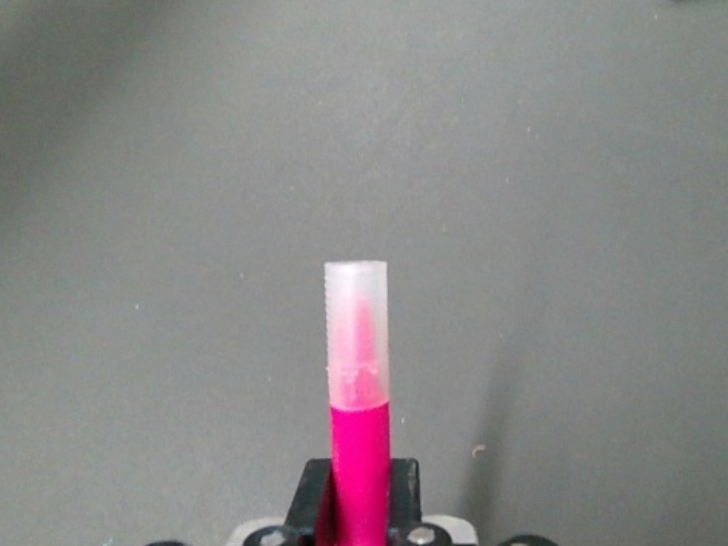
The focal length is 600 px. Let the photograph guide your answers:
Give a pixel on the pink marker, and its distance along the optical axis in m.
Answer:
[357,429], 0.148 m

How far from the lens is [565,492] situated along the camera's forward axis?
1.032ft

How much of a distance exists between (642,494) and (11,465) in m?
0.348

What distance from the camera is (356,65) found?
0.477 metres

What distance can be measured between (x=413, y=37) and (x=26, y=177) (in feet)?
1.010

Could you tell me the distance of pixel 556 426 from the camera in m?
0.332

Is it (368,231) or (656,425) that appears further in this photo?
(368,231)

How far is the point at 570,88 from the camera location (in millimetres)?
459

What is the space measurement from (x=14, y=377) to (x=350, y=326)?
0.288m

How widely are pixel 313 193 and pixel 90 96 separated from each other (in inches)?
7.70

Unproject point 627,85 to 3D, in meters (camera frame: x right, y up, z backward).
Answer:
(0.206, 0.147, -0.459)

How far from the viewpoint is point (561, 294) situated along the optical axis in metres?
0.373

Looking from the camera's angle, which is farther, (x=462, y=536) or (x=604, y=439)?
(x=604, y=439)

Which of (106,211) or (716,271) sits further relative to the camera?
(106,211)

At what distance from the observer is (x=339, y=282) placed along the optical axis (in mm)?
167

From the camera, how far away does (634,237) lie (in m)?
0.391

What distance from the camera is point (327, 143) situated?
439 millimetres

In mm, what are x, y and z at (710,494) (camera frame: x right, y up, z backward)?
(190, -122, -310)
